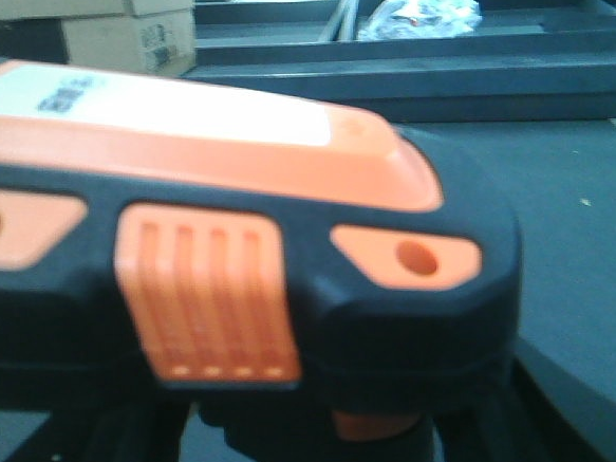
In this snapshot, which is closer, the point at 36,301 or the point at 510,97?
the point at 36,301

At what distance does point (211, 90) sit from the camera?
0.089m

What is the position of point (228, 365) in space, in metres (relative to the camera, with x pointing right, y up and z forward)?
(-0.010, -0.017, 0.065)

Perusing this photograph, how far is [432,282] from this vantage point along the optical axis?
0.061 m

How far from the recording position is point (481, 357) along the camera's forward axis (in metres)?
0.064

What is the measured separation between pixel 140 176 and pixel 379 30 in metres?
1.460

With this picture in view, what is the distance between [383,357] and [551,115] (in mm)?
760

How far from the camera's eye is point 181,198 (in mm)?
63

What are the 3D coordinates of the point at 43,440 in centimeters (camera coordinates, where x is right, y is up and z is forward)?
(-4.0, -3.2, 8.0)

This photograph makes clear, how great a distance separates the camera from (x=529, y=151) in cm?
66.5

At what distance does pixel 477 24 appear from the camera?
57.05 inches

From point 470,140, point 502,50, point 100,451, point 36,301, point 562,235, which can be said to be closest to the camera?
point 36,301

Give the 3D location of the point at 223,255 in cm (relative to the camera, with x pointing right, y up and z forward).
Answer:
(-1.0, -0.3, 6.0)

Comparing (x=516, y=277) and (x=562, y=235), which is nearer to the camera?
(x=516, y=277)

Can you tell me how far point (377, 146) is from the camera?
77 mm

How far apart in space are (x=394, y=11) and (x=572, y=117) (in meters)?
0.839

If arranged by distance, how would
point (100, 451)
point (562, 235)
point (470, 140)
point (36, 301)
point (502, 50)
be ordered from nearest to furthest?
point (36, 301) < point (100, 451) < point (562, 235) < point (470, 140) < point (502, 50)

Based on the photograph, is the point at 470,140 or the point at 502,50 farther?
the point at 502,50

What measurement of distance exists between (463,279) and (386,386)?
1.6cm

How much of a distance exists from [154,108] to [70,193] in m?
0.023

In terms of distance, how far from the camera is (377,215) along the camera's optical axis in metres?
0.067

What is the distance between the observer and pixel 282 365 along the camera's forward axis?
0.065m
